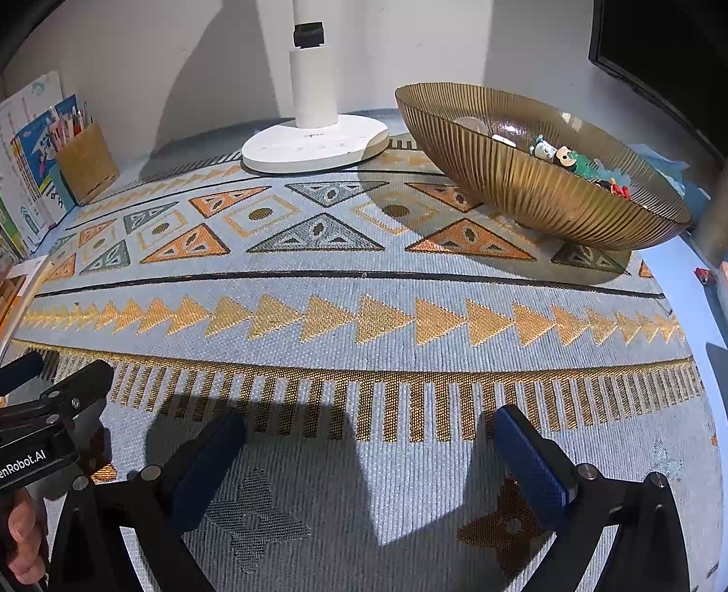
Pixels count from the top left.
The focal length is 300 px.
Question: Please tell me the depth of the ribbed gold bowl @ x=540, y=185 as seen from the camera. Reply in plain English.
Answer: The range from the camera to the ribbed gold bowl @ x=540, y=185 is 12.0 cm.

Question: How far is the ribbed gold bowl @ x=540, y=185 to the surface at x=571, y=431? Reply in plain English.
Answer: The Euclidean distance from the ribbed gold bowl @ x=540, y=185 to the surface at x=571, y=431 measures 11.7 cm.

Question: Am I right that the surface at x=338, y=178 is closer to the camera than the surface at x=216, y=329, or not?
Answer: nope

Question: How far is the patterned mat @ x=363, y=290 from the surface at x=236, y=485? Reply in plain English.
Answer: A straight line from the patterned mat @ x=363, y=290 to the surface at x=236, y=485 would be 11.1 cm long.

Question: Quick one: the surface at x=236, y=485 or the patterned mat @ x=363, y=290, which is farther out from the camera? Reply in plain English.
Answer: Between the patterned mat @ x=363, y=290 and the surface at x=236, y=485, the one lying at greater depth is the patterned mat @ x=363, y=290.

